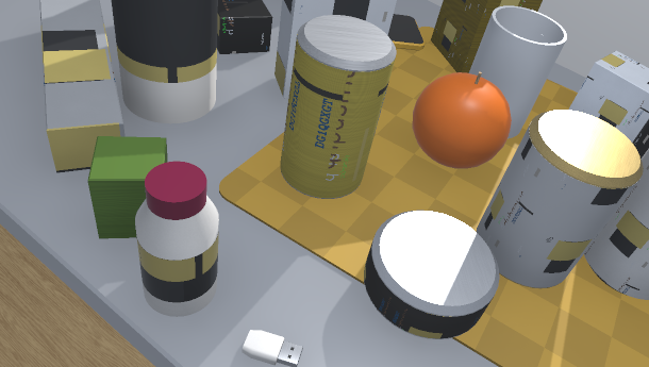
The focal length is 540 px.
Measured in 3D, the distance from the spot at x=604, y=237 to the plug at x=271, y=349 is 24.9 cm.
From the viewpoint of this photo, the box at x=77, y=77 is 41.5 cm away.
The depth of the spot at x=484, y=160 exceeds that of the spot at x=615, y=226 by 6.4 cm.
Between the spot at x=502, y=120 and the spot at x=630, y=201, the nearer to the camera turns out to be the spot at x=630, y=201.
The segment joining the spot at x=615, y=226 and the box at x=77, y=77 has a length of 40.6 cm.
The depth gap between the plug at x=271, y=349 and the farther spot at x=84, y=98 is 8.5 cm.
